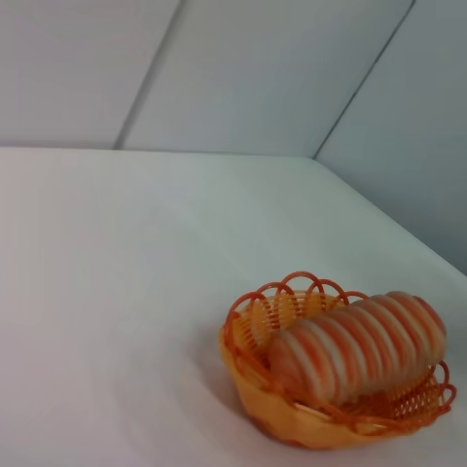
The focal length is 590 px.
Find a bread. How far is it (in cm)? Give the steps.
Pixel: (371, 345)
Endpoints: (343, 307), (372, 392)
Size in the image = √((372 − 343)² + (392 − 307)²) = 90 px
Real size ≈ 5.7 cm
Depth = focal length × real size ÷ size in the image = 590 × 5.7 ÷ 90 = 37.4 cm
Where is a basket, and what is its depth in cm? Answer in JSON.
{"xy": [353, 430], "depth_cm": 33.3}
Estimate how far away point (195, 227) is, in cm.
52.2
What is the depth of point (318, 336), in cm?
35.9
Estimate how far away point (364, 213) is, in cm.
83.1
